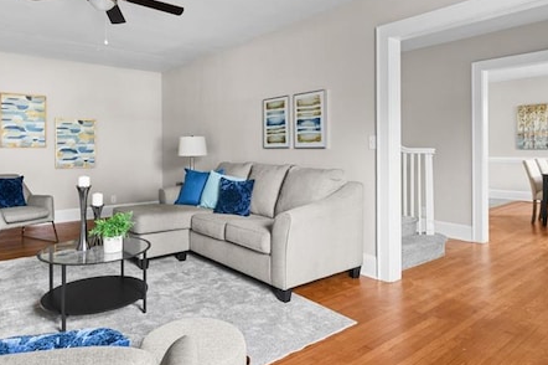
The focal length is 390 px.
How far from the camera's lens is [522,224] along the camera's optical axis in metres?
5.91

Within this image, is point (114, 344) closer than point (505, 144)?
Yes

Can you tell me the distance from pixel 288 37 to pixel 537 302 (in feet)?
10.8

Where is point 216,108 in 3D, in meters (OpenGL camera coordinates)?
(-0.83, 1.06, -5.47)

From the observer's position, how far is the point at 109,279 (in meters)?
2.88

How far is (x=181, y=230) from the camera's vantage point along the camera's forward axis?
3.79m

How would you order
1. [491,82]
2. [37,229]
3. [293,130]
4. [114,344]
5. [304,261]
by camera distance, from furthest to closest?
1. [491,82]
2. [37,229]
3. [293,130]
4. [304,261]
5. [114,344]

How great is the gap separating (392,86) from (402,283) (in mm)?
1652

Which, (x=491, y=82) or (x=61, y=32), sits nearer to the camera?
(x=61, y=32)

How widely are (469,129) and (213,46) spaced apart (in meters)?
3.36

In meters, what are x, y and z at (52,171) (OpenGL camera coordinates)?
(-3.37, 0.16, -5.74)

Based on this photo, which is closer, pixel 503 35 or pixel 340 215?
pixel 340 215

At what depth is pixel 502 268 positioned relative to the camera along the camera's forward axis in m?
3.74

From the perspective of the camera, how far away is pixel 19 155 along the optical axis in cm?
542

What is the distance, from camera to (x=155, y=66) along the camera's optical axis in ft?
20.5

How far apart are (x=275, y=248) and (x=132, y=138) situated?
180 inches

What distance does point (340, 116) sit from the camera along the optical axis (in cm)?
375

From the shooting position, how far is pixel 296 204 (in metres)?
3.54

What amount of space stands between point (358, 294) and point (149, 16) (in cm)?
336

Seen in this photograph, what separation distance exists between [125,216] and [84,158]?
152 inches

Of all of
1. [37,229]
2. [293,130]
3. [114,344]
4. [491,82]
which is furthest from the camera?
[491,82]

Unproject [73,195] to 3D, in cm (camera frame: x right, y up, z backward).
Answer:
(-314, -20, -594)

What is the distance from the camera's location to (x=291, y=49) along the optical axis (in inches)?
167
